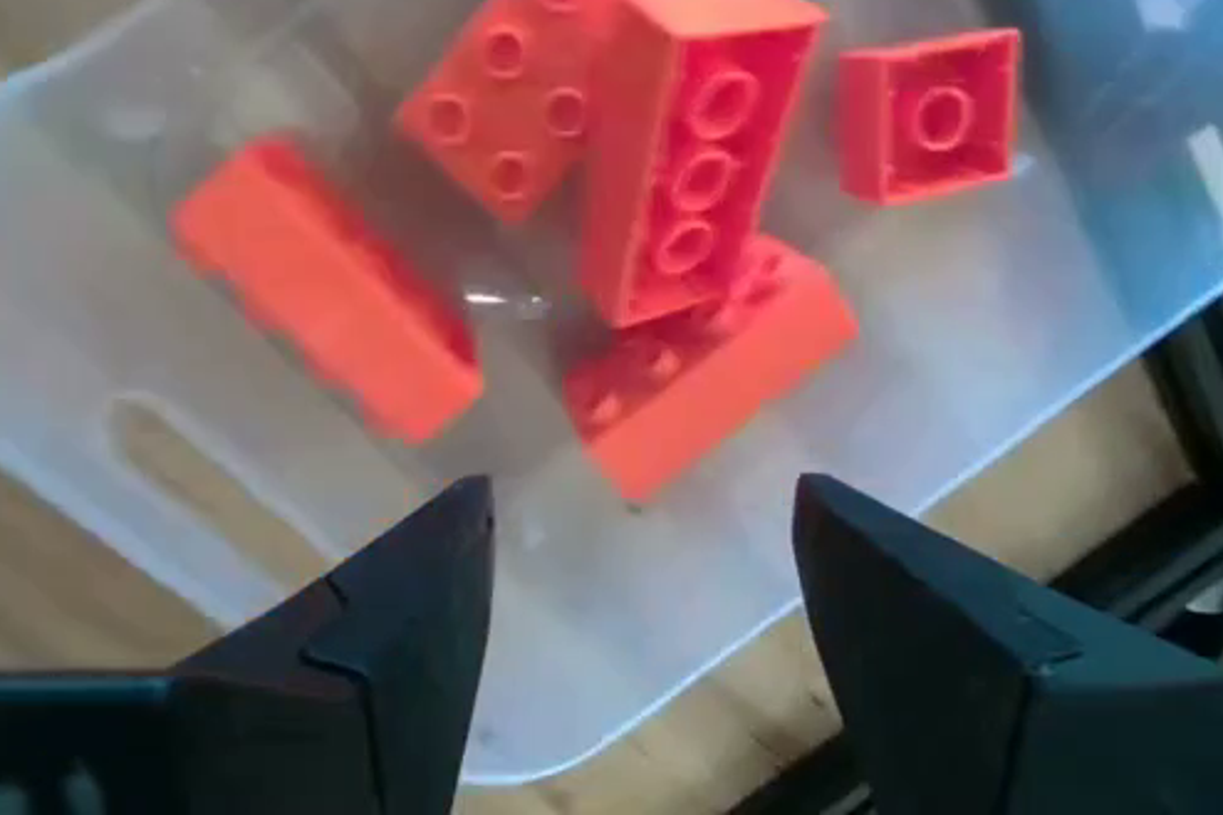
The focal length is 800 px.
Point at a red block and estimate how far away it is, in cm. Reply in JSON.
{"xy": [927, 92], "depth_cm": 17.0}
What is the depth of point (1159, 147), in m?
0.206
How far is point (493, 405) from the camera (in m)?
0.206
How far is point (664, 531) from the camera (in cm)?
23.0
